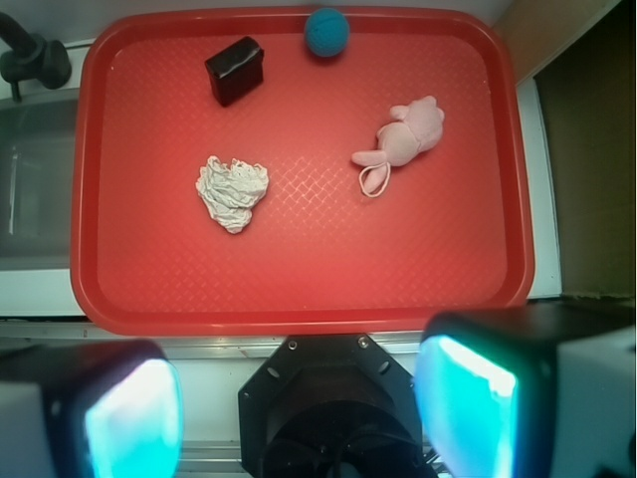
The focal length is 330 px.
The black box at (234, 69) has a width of 51 mm.
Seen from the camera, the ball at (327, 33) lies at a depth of 279 mm.
